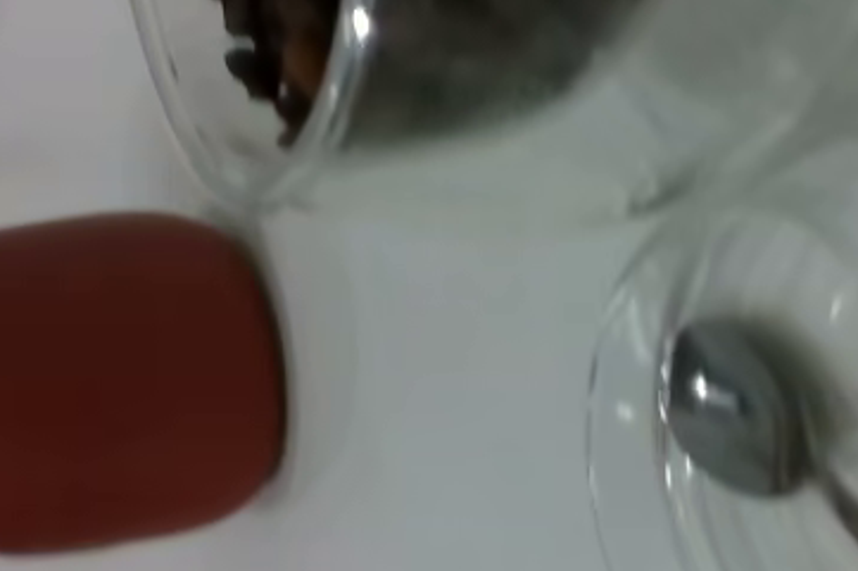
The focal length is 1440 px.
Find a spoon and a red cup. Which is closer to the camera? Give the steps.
Spoon: at (745, 410), depth ≈ 20.9 cm
Red cup: at (91, 365), depth ≈ 36.0 cm
Compare the depths: 20.9 < 36.0
Closer: spoon
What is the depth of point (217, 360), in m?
0.375
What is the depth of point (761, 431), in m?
0.206
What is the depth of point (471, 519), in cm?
30.5
